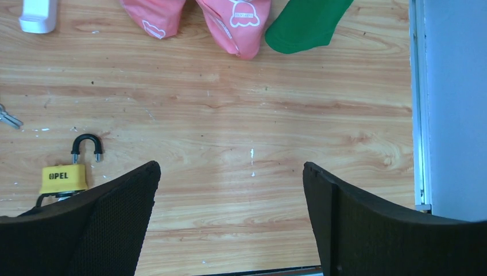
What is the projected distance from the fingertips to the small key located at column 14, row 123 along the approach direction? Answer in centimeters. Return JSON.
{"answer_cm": 14.2}
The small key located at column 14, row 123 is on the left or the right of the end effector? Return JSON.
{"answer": "left"}
